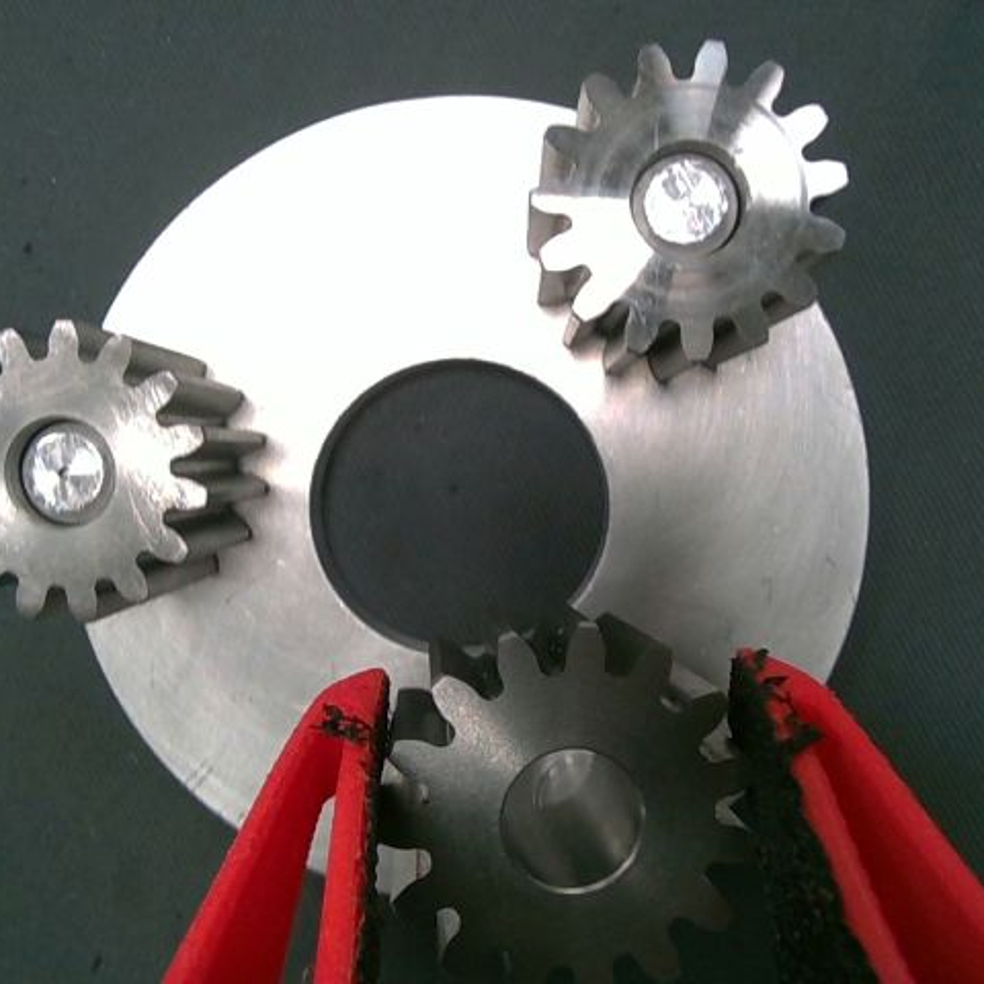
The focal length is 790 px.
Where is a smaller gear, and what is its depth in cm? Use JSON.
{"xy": [93, 476], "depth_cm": 10.9}
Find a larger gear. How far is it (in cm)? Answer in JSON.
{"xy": [556, 790], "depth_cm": 8.9}
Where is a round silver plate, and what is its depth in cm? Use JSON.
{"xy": [355, 255], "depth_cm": 13.1}
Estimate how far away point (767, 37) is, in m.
0.137
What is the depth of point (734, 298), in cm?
10.4
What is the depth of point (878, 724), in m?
0.138
